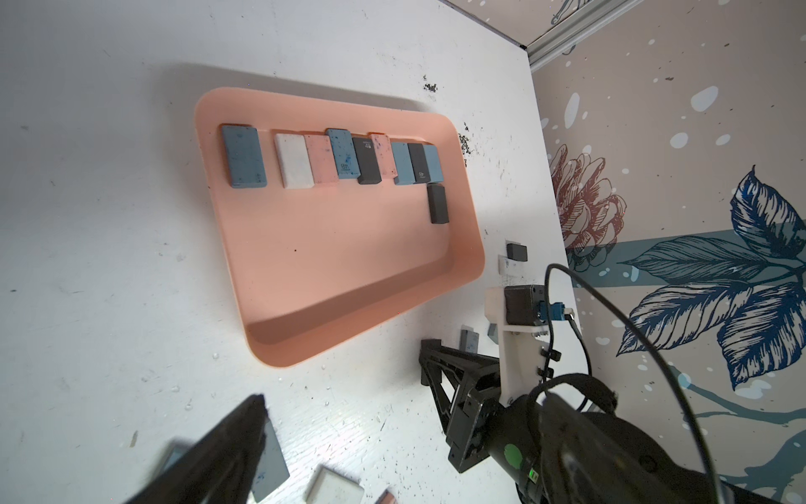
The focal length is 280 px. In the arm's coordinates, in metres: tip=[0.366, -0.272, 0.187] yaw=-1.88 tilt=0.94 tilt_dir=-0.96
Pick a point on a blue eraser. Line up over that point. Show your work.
Blue eraser: pixel (348, 170)
Spot straight below the gripper: (278, 360)
Error right in the image ≈ 0.055 m
Error up in the image ≈ 0.157 m
Image right, in the arm's axes = (cos(yaw), sin(yaw)) = (cos(-1.88), sin(-1.88)) = (-0.304, -0.953)
Image up, in the arm's axes = (-sin(yaw), cos(yaw)) = (0.953, -0.304)
Move = error right × image right + error up × image up = 0.055 × (-0.304, -0.953) + 0.157 × (0.953, -0.304) = (0.133, -0.100) m
Target = tip + move = (0.366, -0.272) + (0.133, -0.100) = (0.499, -0.372) m
Distance to move = √(0.133² + (-0.100)²) = 0.166 m
Lined up before moving (within 0.02 m)? 0.166 ≥ 0.02, so no
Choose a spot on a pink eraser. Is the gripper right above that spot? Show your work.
Pink eraser: pixel (317, 142)
Spot straight below the gripper: (278, 360)
Error right in the image ≈ 0.024 m
Error up in the image ≈ 0.176 m
Image right, in the arm's axes = (cos(yaw), sin(yaw)) = (cos(-1.88), sin(-1.88)) = (-0.304, -0.953)
Image up, in the arm's axes = (-sin(yaw), cos(yaw)) = (0.953, -0.304)
Move = error right × image right + error up × image up = 0.024 × (-0.304, -0.953) + 0.176 × (0.953, -0.304) = (0.160, -0.076) m
Target = tip + move = (0.366, -0.272) + (0.160, -0.076) = (0.526, -0.348) m
Distance to move = √(0.160² + (-0.076)²) = 0.177 m
Lined up (within 0.02 m)? 0.177 ≥ 0.02, so no
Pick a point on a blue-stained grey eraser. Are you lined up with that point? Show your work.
Blue-stained grey eraser: pixel (242, 142)
Spot straight below the gripper: (278, 360)
Error right in the image ≈ -0.036 m
Error up in the image ≈ 0.152 m
Image right, in the arm's axes = (cos(yaw), sin(yaw)) = (cos(-1.88), sin(-1.88)) = (-0.304, -0.953)
Image up, in the arm's axes = (-sin(yaw), cos(yaw)) = (0.953, -0.304)
Move = error right × image right + error up × image up = -0.036 × (-0.304, -0.953) + 0.152 × (0.953, -0.304) = (0.156, -0.012) m
Target = tip + move = (0.366, -0.272) + (0.156, -0.012) = (0.522, -0.284) m
Distance to move = √(0.156² + (-0.012)²) = 0.156 m
Lined up (within 0.02 m)? 0.156 ≥ 0.02, so no
